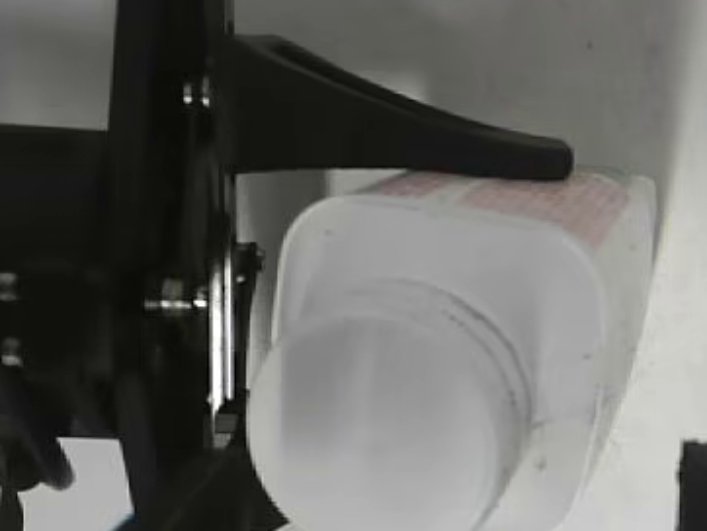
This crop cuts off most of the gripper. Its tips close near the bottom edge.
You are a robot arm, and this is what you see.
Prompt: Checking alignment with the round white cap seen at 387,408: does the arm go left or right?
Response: left

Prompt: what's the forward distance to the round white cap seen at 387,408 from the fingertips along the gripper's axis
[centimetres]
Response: 1.4

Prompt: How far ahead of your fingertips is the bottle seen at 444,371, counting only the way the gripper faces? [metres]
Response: 0.014

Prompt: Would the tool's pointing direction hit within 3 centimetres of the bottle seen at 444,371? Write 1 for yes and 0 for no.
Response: 1

